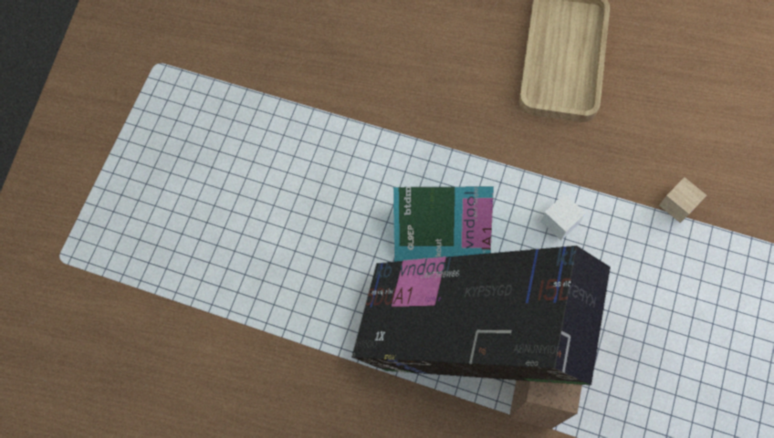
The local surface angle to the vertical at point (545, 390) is 90 degrees.
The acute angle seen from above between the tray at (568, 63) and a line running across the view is 80 degrees.
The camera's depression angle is 70 degrees.
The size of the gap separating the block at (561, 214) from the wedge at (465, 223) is 4.7 centimeters.
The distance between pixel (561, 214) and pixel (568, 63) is 16.6 centimeters.
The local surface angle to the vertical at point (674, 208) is 1 degree.
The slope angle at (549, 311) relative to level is 46 degrees.
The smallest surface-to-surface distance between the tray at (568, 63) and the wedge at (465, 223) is 10.5 centimeters.
